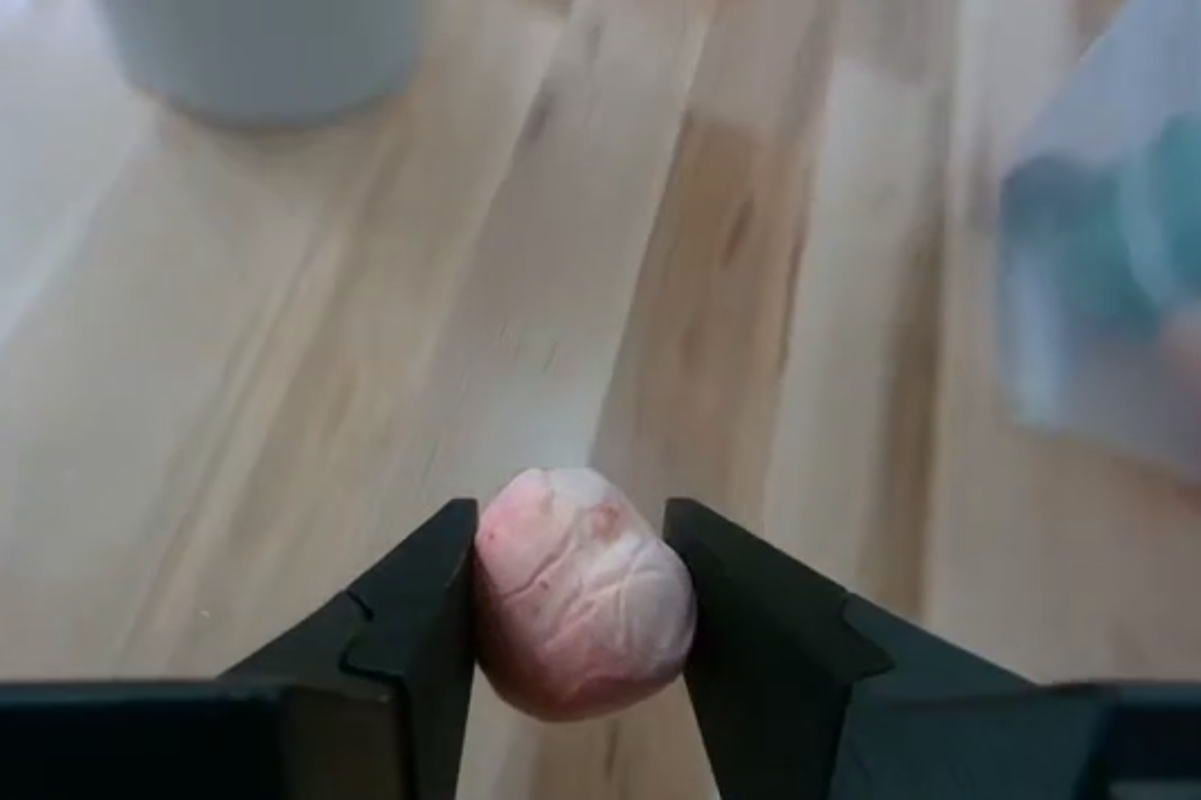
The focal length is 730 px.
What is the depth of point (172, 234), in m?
0.179
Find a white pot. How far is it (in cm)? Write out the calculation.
Location: (255, 64)
Edge pixels: (124, 62), (412, 62)
Size in pixels = 412 − 124 = 288 px
True size ≈ 7.5 cm
Distance from the camera = focal length × true size / size in pixels = 730 × 7.5 / 288 = 19.0 cm
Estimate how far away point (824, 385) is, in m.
0.192
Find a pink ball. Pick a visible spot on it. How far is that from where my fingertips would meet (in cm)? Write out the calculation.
Where the fingertips would meet: pixel (584, 538), depth ≈ 11.0 cm
Pink ball: pixel (585, 585), depth ≈ 8.6 cm
Ahead = object depth − fingertip depth = 8.6 − 11.0 = -2.4 cm
Right of the fingertips ≈ -0.2 cm
Down from the fingertips ≈ 0.1 cm
Straight-line distance = √(ahead² + right² + down²) = √((-2.4)² + (-0.2)² + 0.1²) = 2.4 cm
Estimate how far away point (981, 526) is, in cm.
18.3
